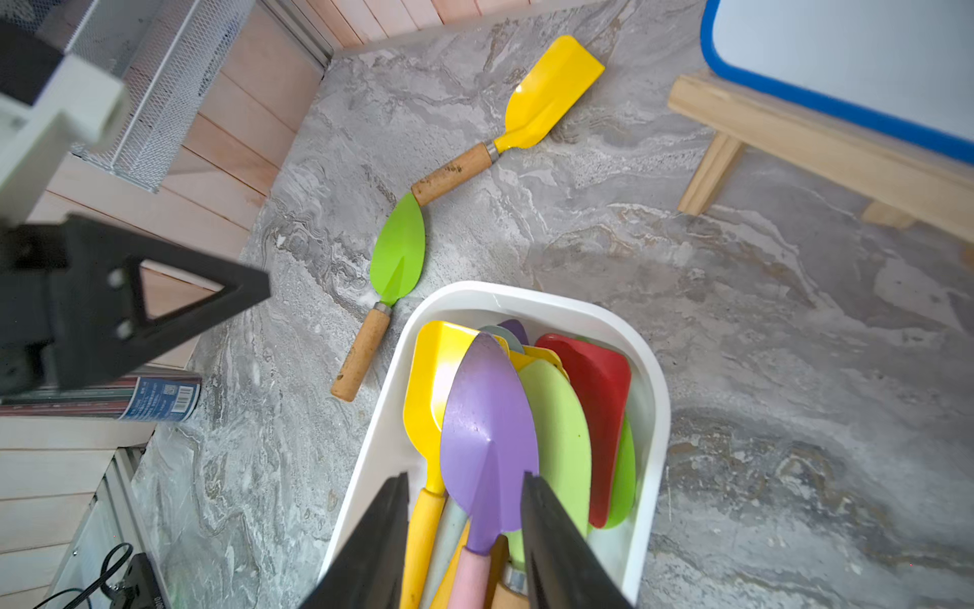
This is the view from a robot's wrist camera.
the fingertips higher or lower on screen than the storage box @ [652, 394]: lower
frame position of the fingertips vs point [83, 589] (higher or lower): higher
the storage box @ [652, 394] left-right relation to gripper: right
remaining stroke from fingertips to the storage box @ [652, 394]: 5.9 centimetres
